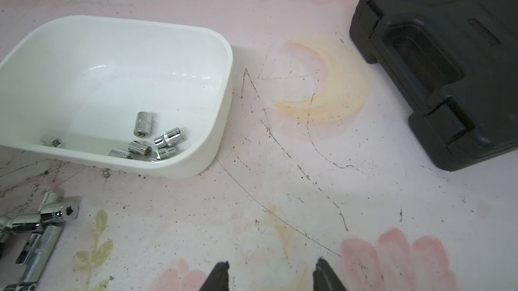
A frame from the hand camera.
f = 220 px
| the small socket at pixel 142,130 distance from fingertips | 240 mm |
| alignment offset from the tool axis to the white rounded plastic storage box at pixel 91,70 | left: 254 mm, up: 46 mm |
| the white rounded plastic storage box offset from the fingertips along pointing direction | 256 mm |
